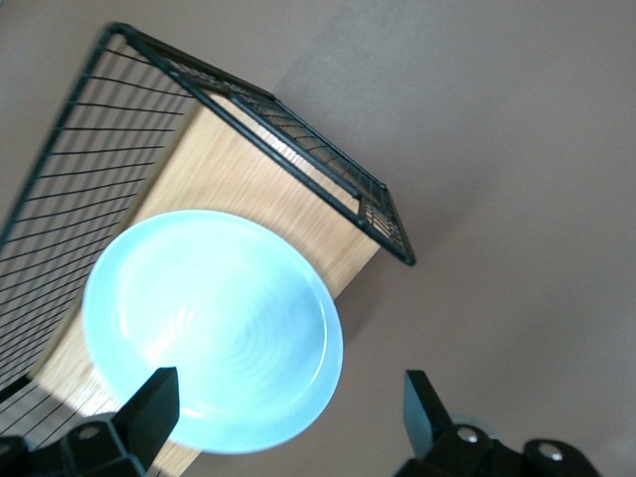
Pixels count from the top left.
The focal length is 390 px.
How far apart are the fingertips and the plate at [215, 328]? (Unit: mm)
125 millimetres

